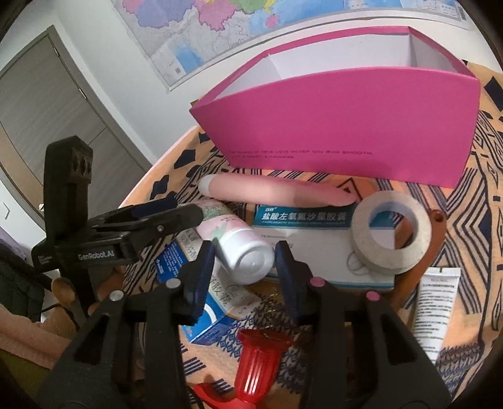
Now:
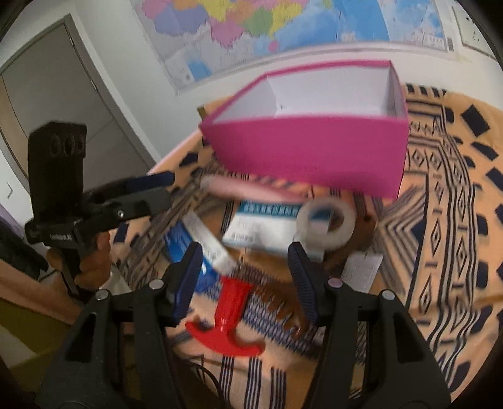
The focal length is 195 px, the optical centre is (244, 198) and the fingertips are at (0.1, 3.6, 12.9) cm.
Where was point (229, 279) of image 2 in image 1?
[251, 332]
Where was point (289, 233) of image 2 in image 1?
[339, 252]
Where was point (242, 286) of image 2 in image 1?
[273, 346]
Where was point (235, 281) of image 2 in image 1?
[262, 336]
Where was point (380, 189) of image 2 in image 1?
[440, 174]
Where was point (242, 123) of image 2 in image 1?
[245, 92]
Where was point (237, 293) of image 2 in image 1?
[266, 356]
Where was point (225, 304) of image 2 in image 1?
[250, 369]
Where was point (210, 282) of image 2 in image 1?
[224, 330]
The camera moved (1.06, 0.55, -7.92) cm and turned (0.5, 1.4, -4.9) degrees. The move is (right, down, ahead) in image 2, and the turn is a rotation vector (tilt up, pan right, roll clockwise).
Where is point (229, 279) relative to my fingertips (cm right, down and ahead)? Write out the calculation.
Match in image 1: (251, 332)
Lens distortion: too large to triangulate
Depth by eye: about 17.2 cm
Right of the camera: about -1.4 cm
Down from the camera: about 7.7 cm
From the fingertips = (right, down, depth) - fingertips = (-1.4, 7.7, 17.2) - (0.1, 3.6, 12.9) = (-1.5, 4.1, 4.3) cm
Between the fingers? no
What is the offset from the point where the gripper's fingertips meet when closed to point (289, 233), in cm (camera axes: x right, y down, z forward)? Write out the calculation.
Match in image 1: (339, 252)
Lens distortion: too large to triangulate
Depth by eye: about 19.4 cm
Right of the camera: about 4.6 cm
Down from the camera: about 3.6 cm
From the fingertips = (right, down, depth) - fingertips = (4.6, 3.6, 19.4) - (0.1, 3.6, 12.9) = (4.5, 0.0, 6.5) cm
Between the fingers? no
